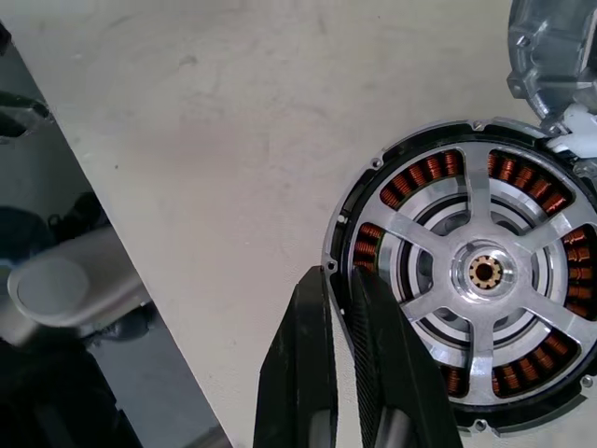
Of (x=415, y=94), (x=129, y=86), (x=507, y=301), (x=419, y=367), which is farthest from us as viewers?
(x=129, y=86)

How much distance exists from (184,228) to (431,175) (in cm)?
13.2

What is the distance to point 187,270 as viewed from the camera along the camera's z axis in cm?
18.5

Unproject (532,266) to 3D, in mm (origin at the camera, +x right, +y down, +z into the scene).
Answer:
(58, 11, 90)

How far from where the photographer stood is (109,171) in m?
0.204

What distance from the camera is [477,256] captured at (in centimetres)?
9.1

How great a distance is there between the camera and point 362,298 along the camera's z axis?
0.273 ft

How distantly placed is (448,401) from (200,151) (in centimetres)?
16.7

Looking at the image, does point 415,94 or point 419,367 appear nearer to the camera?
point 419,367

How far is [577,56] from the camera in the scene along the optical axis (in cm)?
8.1

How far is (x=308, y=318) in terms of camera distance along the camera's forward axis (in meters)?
0.075

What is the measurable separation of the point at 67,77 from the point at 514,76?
240mm

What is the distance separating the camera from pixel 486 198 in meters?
0.093

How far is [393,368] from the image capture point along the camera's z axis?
2.59 inches

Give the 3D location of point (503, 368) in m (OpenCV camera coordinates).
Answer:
(0.052, 0.037, 0.092)

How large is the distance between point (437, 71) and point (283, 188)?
0.305ft

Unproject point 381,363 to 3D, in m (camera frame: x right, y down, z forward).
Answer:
(0.015, 0.026, 0.067)

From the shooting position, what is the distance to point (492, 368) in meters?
0.089

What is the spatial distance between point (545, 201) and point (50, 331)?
439 mm

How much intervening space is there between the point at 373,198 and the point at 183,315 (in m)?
0.127

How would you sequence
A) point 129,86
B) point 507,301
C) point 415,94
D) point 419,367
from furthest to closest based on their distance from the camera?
point 129,86 → point 415,94 → point 507,301 → point 419,367

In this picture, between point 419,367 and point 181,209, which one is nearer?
point 419,367
